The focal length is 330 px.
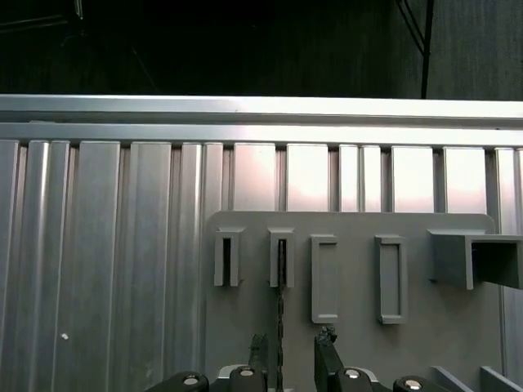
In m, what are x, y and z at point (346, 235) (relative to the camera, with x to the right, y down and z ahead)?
(0.062, 0.025, 0.233)

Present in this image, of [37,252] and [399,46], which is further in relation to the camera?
[399,46]

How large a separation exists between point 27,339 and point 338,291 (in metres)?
0.229

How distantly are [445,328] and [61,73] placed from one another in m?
1.279

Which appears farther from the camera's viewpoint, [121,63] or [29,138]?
[121,63]

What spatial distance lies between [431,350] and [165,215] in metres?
0.215

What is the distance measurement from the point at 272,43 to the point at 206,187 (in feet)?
3.209

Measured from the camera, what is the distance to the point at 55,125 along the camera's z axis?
244 millimetres

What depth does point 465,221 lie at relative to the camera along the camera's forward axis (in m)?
0.236

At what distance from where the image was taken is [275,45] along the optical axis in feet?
3.509

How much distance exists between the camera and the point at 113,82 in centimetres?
106.9

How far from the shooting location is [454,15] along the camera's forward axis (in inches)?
42.26

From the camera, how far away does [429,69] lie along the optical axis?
1051mm

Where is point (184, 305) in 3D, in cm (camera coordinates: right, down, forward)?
(-5.5, 7.7, 23.6)

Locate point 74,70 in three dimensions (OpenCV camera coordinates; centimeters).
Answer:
(-62.4, -43.7, 107.9)

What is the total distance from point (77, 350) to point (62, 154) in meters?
0.146

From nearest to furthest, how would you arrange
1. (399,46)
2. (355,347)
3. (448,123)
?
(355,347)
(448,123)
(399,46)

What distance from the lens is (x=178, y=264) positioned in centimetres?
23.8

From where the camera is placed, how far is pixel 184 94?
1.061 meters

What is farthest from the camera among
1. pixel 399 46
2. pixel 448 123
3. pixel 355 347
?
pixel 399 46

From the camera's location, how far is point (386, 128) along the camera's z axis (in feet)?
0.808

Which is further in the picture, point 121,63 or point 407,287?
point 121,63

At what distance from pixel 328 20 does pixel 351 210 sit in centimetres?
105.0
